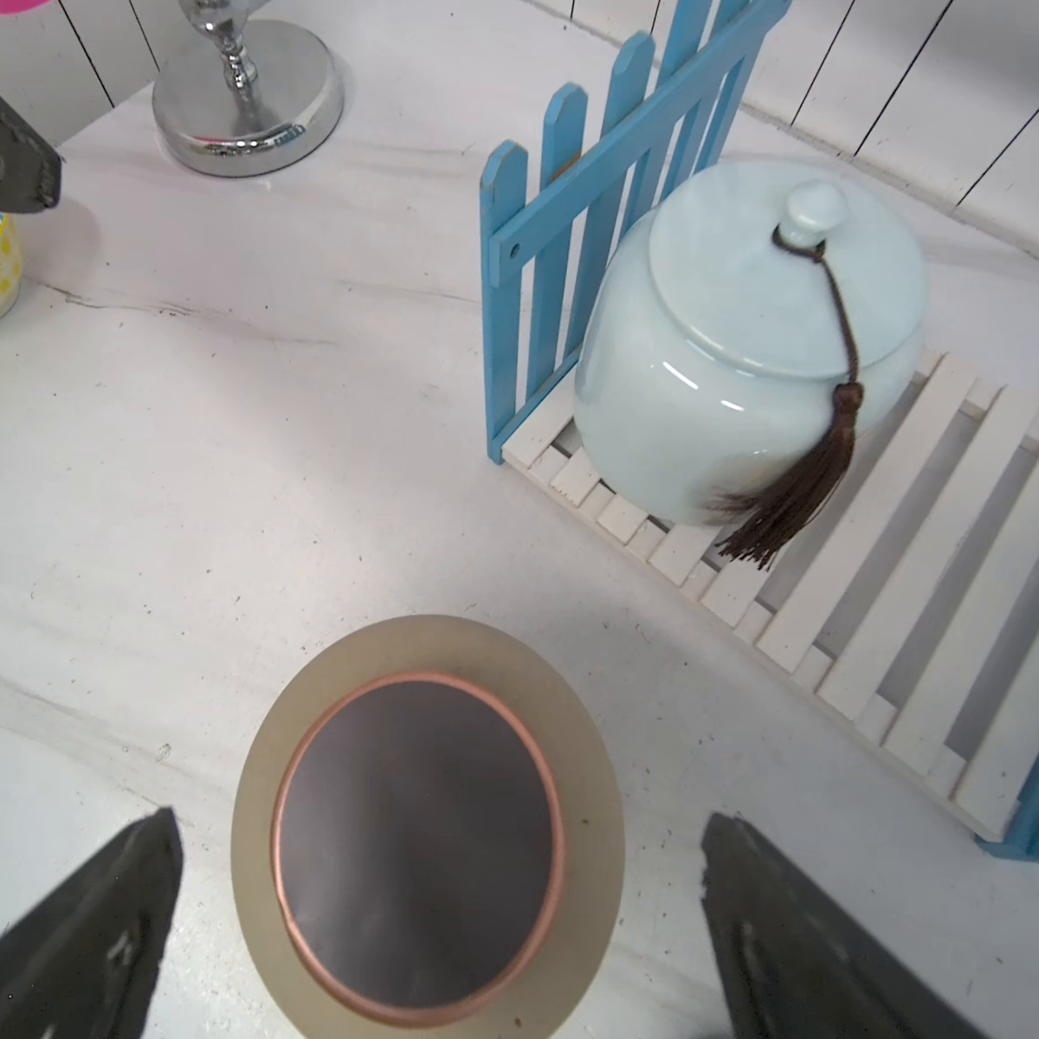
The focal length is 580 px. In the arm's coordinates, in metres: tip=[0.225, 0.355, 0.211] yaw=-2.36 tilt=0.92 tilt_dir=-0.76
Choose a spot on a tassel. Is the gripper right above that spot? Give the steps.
Tassel: at (787, 503)
Spot straight below the gripper: (449, 843)
Offset right in the picture: about 0.135 m
Offset up in the picture: about 0.113 m
Picture right, in the arm's axes = (cos(yaw), sin(yaw)) = (cos(-2.36), sin(-2.36)) = (-0.710, -0.704)
Picture up, in the arm's axes = (-sin(yaw), cos(yaw)) = (0.704, -0.710)
Move = offset right * picture right + offset up * picture up = 0.135 * (-0.710, -0.704) + 0.113 * (0.704, -0.710) = (-0.016, -0.175) m
Target = tip + move = (0.225, 0.355) + (-0.016, -0.175) = (0.209, 0.180) m
Length of the move = sqrt((-0.016)^2 + (-0.175)^2) = 0.176 m
Lined up (within 0.02 m)? 0.176 >= 0.02, so no
